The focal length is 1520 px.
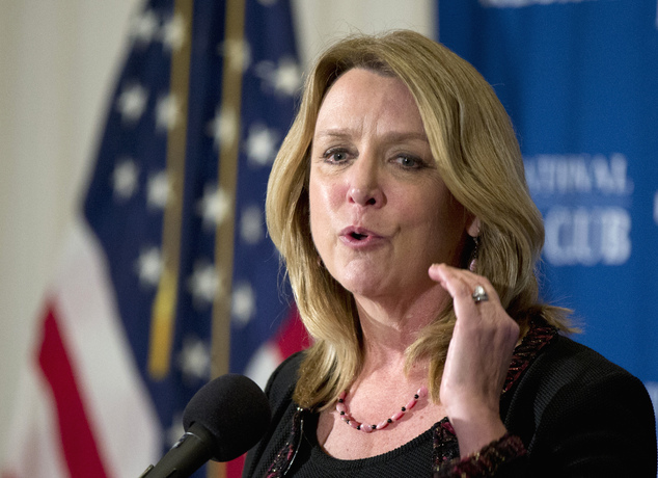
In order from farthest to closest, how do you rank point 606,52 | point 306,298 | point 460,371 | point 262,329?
point 262,329, point 606,52, point 306,298, point 460,371

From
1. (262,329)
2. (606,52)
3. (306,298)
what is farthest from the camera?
(262,329)

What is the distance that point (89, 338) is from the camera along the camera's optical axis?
7312mm

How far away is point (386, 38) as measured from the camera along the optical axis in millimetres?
3406

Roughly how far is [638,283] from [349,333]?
2094mm

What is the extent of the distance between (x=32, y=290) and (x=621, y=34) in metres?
3.48

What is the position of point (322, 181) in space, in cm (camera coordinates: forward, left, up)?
(332, 1, 13)

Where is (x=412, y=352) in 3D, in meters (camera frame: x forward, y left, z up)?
(3.18, -0.17, -0.24)

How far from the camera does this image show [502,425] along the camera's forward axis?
238 cm

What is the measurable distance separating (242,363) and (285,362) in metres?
2.73

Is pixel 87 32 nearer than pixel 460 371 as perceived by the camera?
No

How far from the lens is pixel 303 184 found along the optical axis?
12.4ft

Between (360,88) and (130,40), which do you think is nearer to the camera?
(360,88)

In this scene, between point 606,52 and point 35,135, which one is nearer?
point 606,52

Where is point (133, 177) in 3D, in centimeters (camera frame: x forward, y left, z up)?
(734, 95, 30)

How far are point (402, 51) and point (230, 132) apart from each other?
3808mm

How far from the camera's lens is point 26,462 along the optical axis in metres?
7.37

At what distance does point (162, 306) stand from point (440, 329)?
4.10m

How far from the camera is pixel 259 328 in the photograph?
22.4ft

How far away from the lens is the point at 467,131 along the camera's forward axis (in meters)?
3.12

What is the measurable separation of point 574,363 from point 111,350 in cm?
479

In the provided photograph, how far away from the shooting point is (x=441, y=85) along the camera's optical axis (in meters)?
3.13

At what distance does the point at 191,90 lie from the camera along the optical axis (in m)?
7.12
